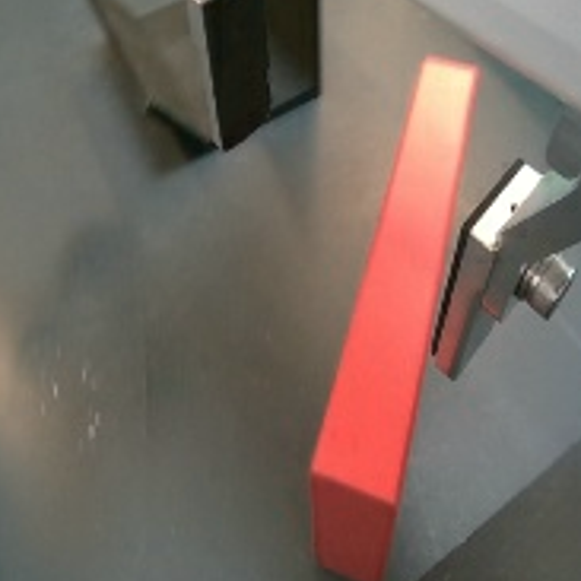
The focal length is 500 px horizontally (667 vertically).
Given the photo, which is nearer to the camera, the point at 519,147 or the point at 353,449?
the point at 353,449

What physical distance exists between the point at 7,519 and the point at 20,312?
0.079 metres

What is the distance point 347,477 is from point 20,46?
34.8 cm

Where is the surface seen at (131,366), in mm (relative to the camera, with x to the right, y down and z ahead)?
(-71, 26, 224)

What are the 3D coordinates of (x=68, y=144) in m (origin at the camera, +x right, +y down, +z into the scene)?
(-0.132, -0.065, 0.302)

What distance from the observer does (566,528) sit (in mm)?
150

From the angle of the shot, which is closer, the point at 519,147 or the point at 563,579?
the point at 563,579

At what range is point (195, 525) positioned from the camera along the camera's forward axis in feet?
0.617

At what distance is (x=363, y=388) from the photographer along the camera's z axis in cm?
13.9

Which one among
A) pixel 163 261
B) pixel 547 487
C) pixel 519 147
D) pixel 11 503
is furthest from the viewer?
pixel 519 147

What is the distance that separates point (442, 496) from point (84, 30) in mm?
336

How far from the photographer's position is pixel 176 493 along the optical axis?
195mm

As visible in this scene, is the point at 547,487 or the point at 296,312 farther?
the point at 296,312

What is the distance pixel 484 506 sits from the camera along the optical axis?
7.24 inches

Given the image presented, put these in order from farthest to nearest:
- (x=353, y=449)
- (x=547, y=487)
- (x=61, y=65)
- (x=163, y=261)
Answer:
(x=61, y=65) → (x=163, y=261) → (x=547, y=487) → (x=353, y=449)

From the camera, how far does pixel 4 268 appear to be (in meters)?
0.258

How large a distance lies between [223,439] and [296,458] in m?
0.031

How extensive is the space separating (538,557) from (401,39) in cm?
26.8

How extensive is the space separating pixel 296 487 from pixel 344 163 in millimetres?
144

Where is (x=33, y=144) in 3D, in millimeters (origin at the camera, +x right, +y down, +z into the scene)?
(-153, -65, 304)

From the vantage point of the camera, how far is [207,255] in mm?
253

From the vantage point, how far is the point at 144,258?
255 mm

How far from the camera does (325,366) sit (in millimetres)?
218
